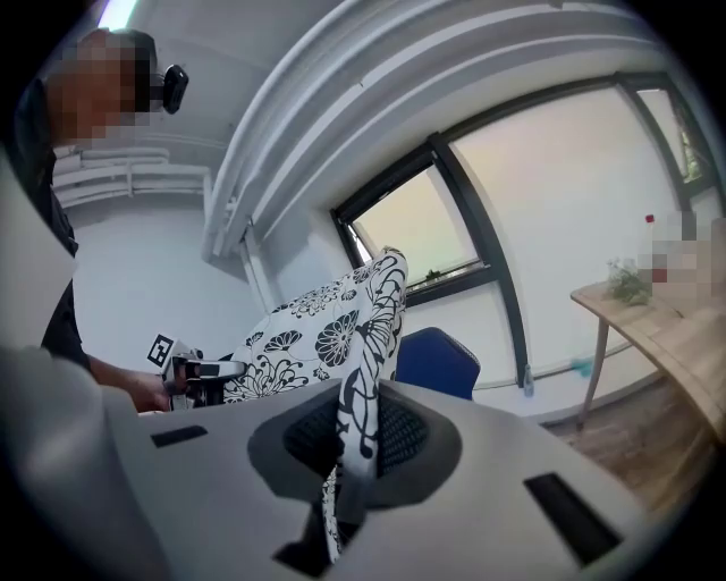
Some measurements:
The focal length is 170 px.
Query: Looking at this photo, would you say the spot at pixel [216, 372] is nearer to the camera than the spot at pixel [348, 418]? Return a boolean.
Result: False
Query: Estimate the camera's range to the spot at pixel [234, 365]. [centimeters] No need to be exact. Just the number.
Result: 22
Query: Next: depth of the spot at pixel [382, 316] minus depth of the spot at pixel [357, 439]. [centimeters] No need to be exact. Just the number.
Result: 3
Query: Quick one: depth of the spot at pixel [370, 424]? [centimeters] No need to be exact. Just the number.
Result: 8
Query: Depth of the spot at pixel [355, 426] from the viewer? [centimeters] No need to be exact. Just the number.
Result: 8
